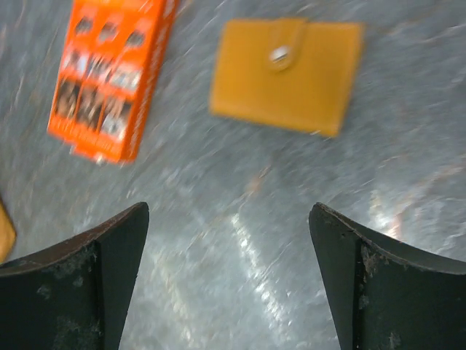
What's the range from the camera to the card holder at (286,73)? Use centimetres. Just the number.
21.3

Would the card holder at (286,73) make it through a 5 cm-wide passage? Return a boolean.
False

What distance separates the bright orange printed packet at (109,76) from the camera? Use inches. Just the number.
10.3

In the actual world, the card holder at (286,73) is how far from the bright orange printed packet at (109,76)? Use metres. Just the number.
0.163

